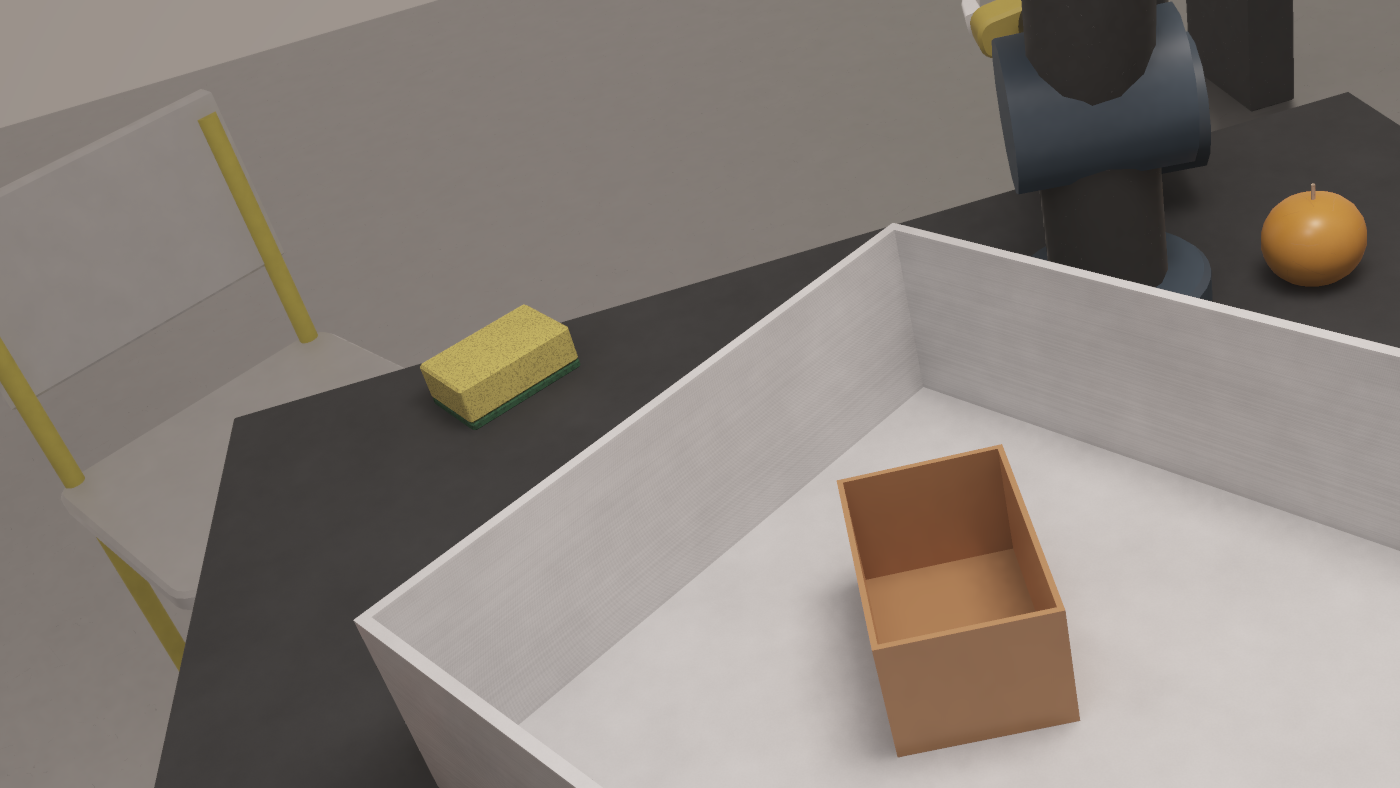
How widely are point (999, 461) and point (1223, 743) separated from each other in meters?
0.177

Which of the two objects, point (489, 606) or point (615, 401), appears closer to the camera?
point (489, 606)

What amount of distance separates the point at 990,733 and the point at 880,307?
11.45 inches

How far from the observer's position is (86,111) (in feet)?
16.182

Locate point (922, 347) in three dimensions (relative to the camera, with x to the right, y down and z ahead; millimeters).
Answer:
(140, -29, 908)

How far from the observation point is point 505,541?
0.725 metres

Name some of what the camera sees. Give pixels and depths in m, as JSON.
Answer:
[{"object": "bin", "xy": [952, 576], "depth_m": 0.775}]

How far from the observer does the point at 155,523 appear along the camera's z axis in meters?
1.807

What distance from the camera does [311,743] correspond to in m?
0.797

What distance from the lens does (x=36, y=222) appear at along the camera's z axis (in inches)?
71.42

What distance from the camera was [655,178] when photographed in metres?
3.392

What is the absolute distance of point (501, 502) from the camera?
3.088 feet

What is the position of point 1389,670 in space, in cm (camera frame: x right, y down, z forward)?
(31.6, 12.7, 66.1)

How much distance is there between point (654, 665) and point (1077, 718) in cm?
22.6

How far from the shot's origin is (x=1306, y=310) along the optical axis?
903 mm

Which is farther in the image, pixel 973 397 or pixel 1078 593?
pixel 973 397

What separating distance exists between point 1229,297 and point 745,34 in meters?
3.240

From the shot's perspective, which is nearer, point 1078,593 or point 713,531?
point 1078,593
